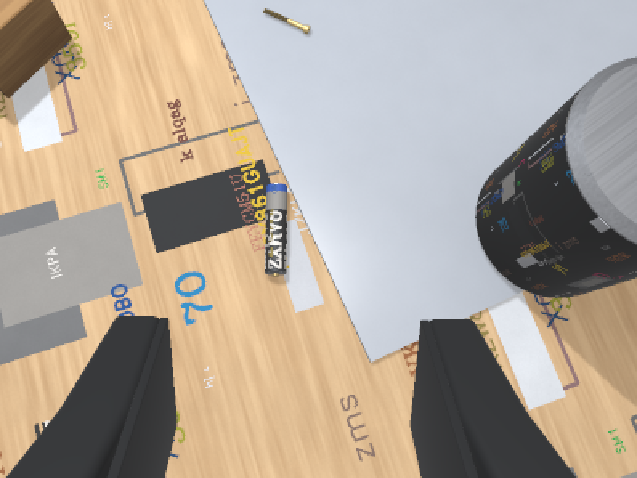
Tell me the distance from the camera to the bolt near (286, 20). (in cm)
34.1 centimetres.
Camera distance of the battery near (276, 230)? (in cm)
31.1 centimetres.
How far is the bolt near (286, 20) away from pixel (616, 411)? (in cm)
25.4 centimetres.
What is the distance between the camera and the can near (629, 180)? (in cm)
21.9 centimetres.
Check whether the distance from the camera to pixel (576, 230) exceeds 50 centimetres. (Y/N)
N.
